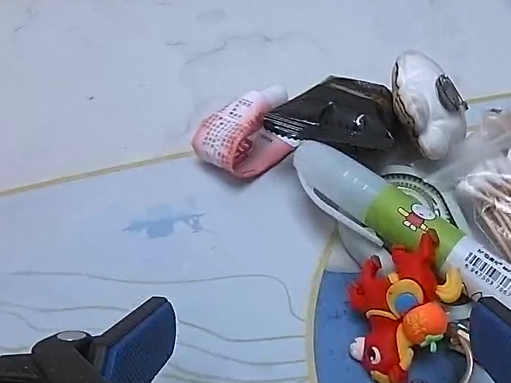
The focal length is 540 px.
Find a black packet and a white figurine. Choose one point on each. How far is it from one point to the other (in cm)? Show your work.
Black packet: pixel (333, 122), depth: about 22.7 cm
White figurine: pixel (427, 114), depth: about 23.4 cm
Difference across the image: about 4.2 cm
Depth difference = 23.4 - 22.7 = 0.7 cm
Distance = sqrt(difference across the image^2 + depth difference^2) = sqrt(4.2^2 + 0.7^2) = 4.3 cm
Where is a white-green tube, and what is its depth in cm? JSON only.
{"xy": [401, 230], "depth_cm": 19.3}
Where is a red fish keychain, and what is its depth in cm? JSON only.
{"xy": [401, 309], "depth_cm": 17.9}
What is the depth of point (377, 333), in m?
0.185
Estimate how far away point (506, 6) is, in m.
0.372
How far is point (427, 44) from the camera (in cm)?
33.3
